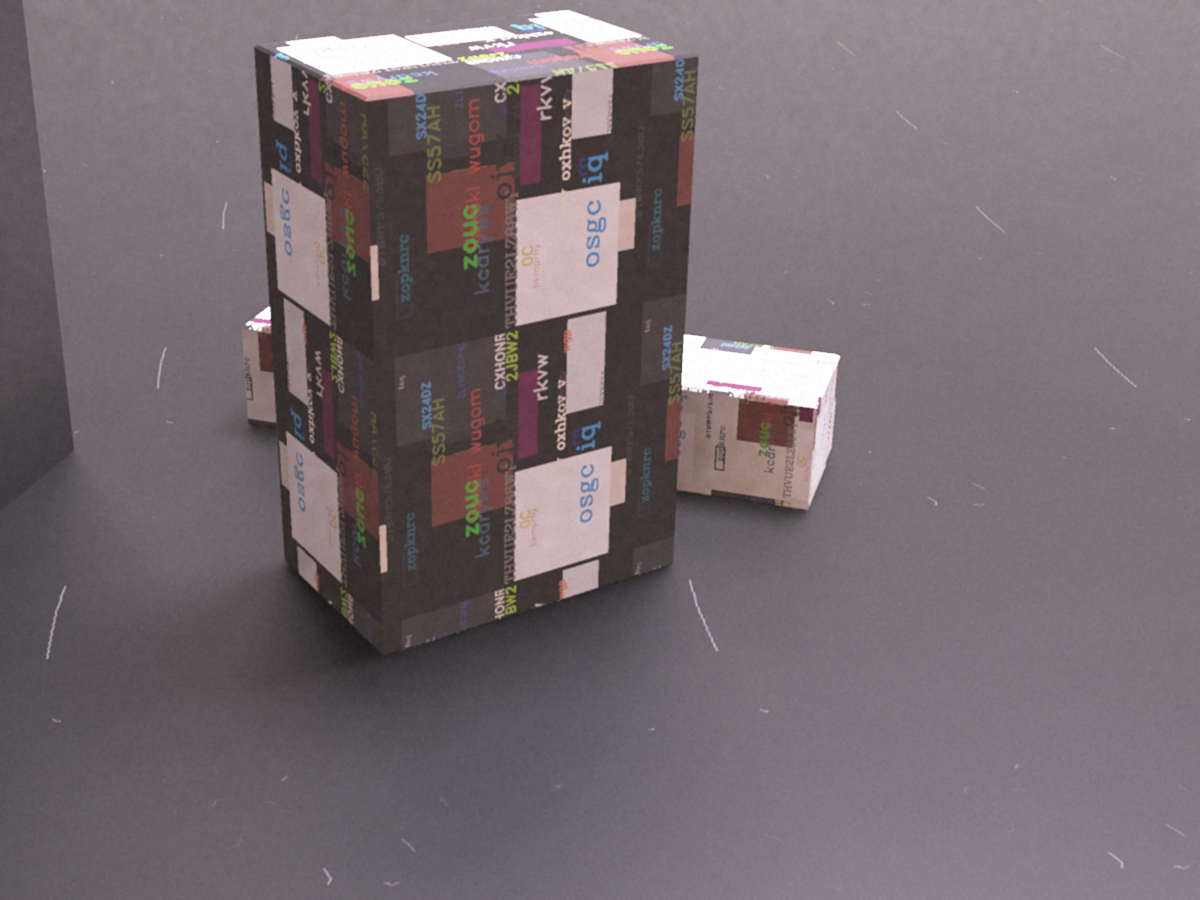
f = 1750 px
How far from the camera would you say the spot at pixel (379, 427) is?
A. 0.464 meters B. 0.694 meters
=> A. 0.464 meters
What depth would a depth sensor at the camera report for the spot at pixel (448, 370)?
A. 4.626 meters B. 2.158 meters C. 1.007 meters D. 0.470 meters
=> D. 0.470 meters
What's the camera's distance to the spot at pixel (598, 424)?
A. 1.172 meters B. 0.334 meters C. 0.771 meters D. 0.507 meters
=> D. 0.507 meters
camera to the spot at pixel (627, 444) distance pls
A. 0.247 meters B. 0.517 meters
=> B. 0.517 meters
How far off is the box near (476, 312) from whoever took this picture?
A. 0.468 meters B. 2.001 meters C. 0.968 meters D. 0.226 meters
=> A. 0.468 meters
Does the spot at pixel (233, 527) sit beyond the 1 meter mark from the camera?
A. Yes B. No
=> B. No
